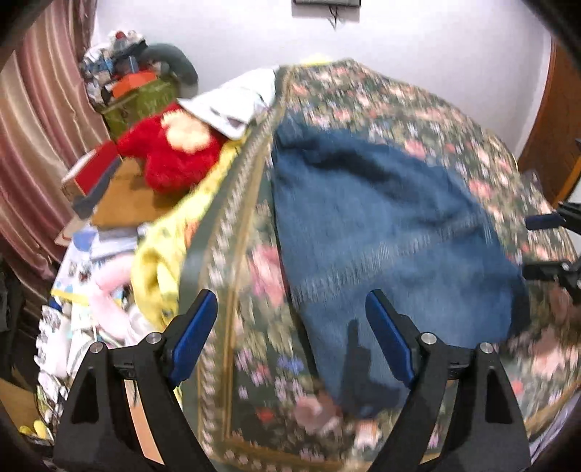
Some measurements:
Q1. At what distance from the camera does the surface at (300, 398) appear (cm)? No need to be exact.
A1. Approximately 17 cm.

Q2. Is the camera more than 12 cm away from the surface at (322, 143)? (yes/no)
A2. yes

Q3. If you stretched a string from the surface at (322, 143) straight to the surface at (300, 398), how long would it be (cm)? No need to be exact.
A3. I'd say 25 cm.

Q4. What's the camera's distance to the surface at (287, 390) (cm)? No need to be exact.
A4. 18 cm or so.

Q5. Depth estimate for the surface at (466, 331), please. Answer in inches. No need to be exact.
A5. The depth is 5 in.

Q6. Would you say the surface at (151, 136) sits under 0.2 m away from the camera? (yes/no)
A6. no

